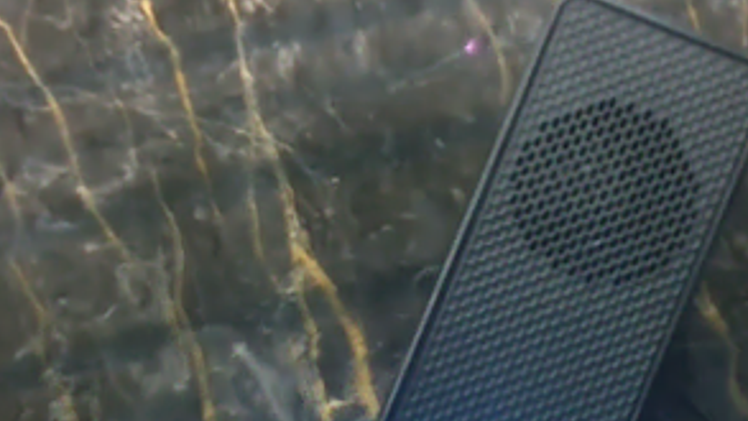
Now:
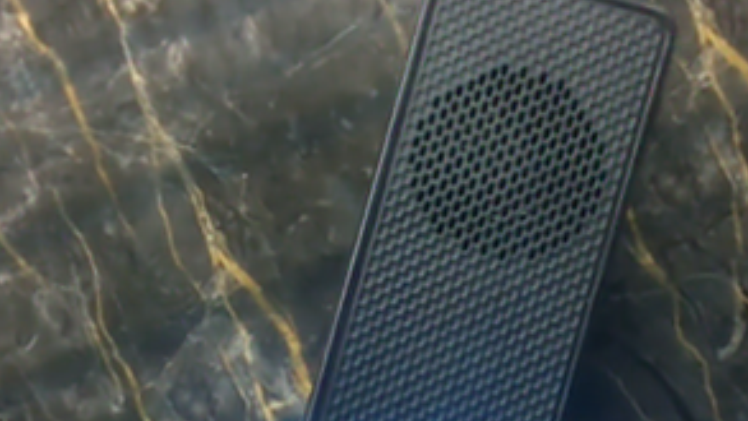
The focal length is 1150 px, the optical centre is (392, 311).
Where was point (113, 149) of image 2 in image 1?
[214, 138]
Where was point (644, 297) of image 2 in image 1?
[703, 348]
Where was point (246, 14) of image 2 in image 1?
[358, 28]
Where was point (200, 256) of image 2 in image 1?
[281, 251]
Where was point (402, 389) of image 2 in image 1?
[476, 397]
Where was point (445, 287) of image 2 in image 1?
[530, 305]
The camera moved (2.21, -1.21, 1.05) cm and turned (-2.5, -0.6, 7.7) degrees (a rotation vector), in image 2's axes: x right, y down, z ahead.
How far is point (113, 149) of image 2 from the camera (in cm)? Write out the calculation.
Same point in image 1: (214, 138)
Lens distortion: small
Without the rotation = (214, 138) rotated by (2.5, 0.6, -7.7) degrees = (200, 112)
Disparity in x = 200 - 113 = 87 px
Pixels from centre = 200 - 392 = -192 px
Depth = (focal length × move right - pixels from centre × move ahead) / disparity = (1150 × 2.21 - (-192) × 1.05) / 87 = (2541.5 - (-201.6)) / 87 = 2743.1 / 87 = 31.5 cm
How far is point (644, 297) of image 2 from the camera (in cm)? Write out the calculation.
Same point in image 1: (703, 348)
Lens distortion: small
Without the rotation = (703, 348) rotated by (2.5, 0.6, -7.7) degrees = (715, 255)
Disparity in x = 715 - 644 = 71 px
Pixels from centre = 715 - 392 = 323 px
Depth = (focal length × move right - pixels from centre × move ahead) / disparity = (1150 × 2.21 - 323 × 1.05) / 71 = (2541.5 - 339.15) / 71 = 2202.35 / 71 = 31.0 cm
